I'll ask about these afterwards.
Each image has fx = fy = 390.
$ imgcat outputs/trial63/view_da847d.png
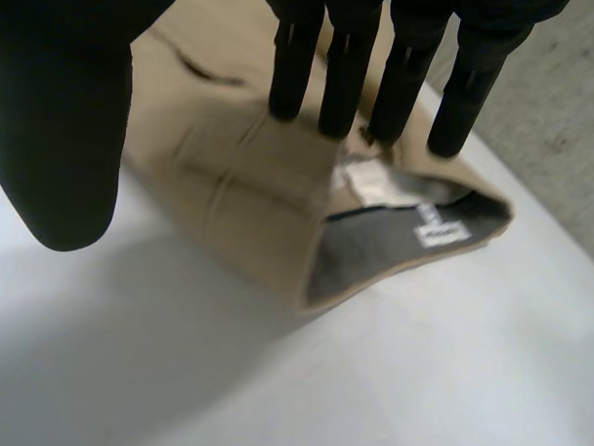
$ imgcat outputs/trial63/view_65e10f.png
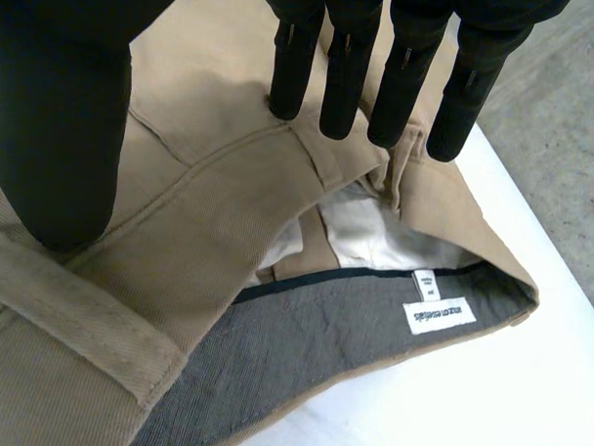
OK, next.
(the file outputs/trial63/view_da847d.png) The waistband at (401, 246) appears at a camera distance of 0.262 m.
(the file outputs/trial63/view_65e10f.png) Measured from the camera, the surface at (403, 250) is 0.222 m away.
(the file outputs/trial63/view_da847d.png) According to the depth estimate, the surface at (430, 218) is 0.303 m from the camera.
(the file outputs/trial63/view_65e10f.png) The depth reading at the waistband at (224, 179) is 0.157 m.
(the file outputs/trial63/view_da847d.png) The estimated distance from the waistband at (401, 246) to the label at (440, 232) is 0.057 m.
